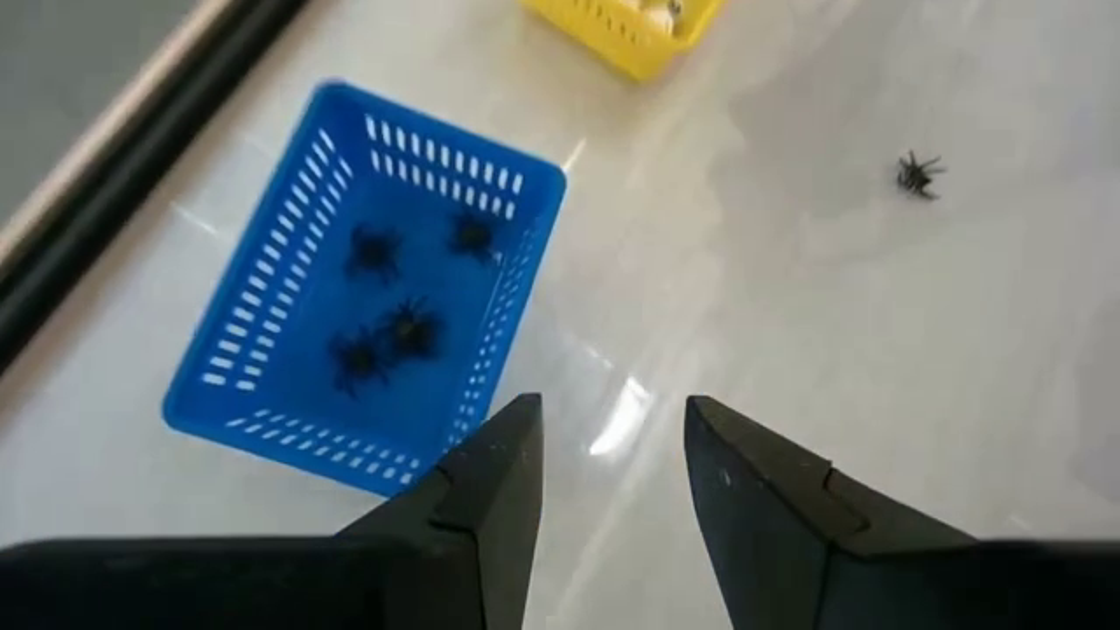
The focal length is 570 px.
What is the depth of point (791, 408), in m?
0.311
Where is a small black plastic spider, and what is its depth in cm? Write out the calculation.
Position in the image: (375, 245)
Endpoints: (352, 249), (396, 257)
Span in pixels = sqrt((396 - 352)**2 + (257 - 249)**2) = 45 px
Real span ~ 2.1 cm
Distance from the camera = focal length * real span / span in pixels = 570 * 2.1 / 45 = 26.6 cm
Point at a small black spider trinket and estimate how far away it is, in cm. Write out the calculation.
Position in the image: (356, 352)
Endpoints: (337, 370), (382, 355)
Span in pixels = sqrt((382 - 337)**2 + (370 - 355)**2) = 47 px
Real span ~ 2.2 cm
Distance from the camera = focal length * real span / span in pixels = 570 * 2.2 / 47 = 26.7 cm
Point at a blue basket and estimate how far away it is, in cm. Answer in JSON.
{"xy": [382, 168], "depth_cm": 28.4}
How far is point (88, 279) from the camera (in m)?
0.262
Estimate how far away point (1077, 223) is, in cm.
36.6
